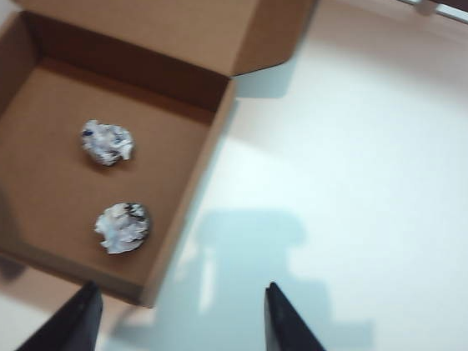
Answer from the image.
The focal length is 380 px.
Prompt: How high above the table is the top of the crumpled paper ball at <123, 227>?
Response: ~3 cm

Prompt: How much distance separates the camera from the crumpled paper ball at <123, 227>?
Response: ~29 cm

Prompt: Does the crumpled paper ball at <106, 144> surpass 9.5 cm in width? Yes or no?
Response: no

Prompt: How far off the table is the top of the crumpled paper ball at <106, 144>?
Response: ~3 cm

